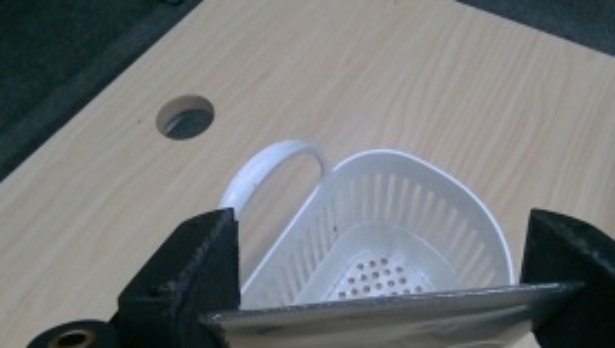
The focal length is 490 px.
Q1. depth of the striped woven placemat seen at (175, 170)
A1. The camera can't see the striped woven placemat from here.

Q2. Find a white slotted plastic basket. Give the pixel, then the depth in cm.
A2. (473, 215), 24.6 centimeters

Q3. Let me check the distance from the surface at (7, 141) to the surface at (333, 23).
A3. 113.9 centimeters

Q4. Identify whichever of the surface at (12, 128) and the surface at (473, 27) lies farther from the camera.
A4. the surface at (12, 128)

